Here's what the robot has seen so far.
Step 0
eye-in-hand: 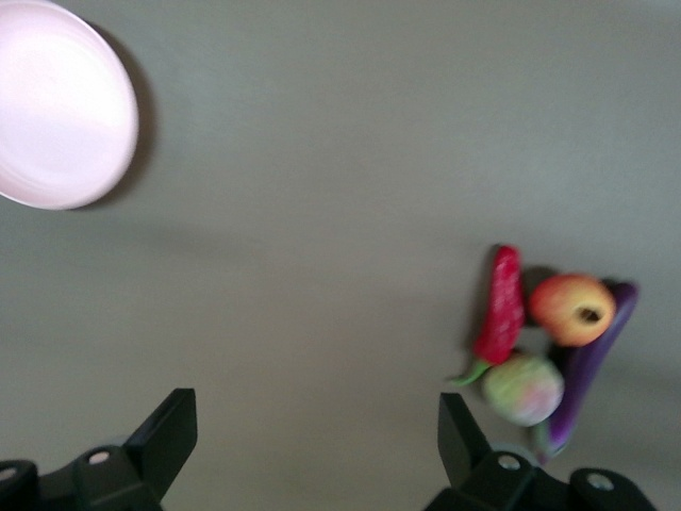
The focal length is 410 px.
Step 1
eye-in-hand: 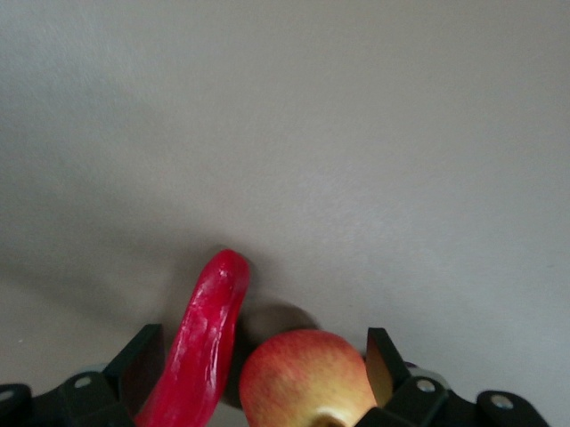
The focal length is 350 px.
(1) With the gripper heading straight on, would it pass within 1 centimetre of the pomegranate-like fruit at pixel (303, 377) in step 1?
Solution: No
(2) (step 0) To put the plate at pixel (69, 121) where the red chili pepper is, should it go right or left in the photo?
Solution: Right
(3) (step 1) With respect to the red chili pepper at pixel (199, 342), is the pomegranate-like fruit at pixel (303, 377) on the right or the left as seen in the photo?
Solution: Right
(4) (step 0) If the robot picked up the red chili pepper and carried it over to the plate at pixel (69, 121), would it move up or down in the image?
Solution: Up
